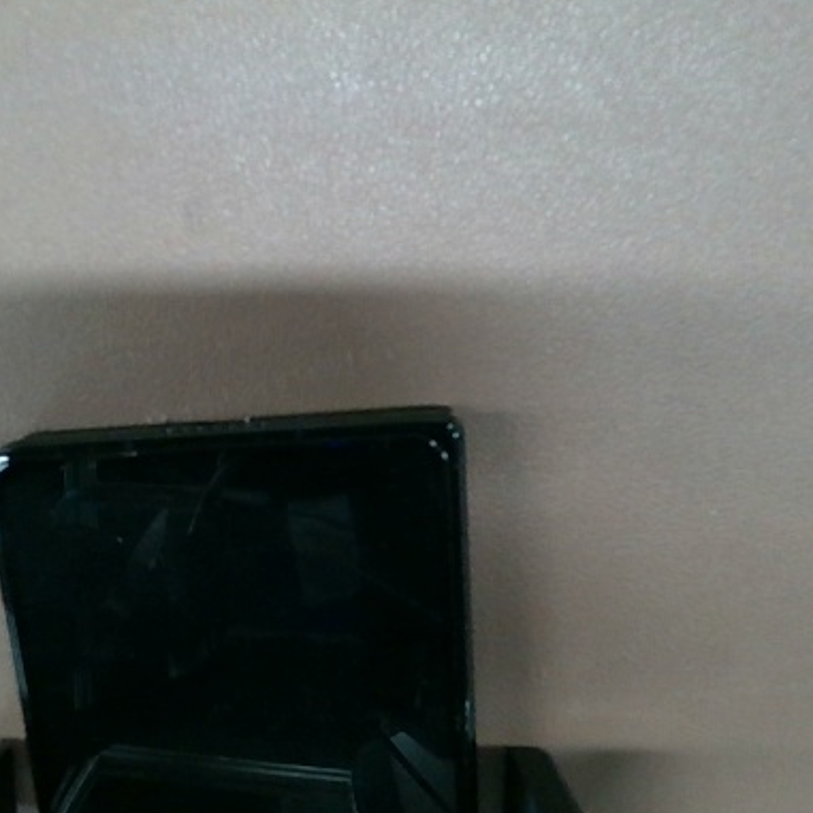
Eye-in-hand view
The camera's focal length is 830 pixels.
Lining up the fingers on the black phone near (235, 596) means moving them 0.1 cm left and 4.6 cm up.
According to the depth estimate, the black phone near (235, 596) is 11.9 cm from the camera.
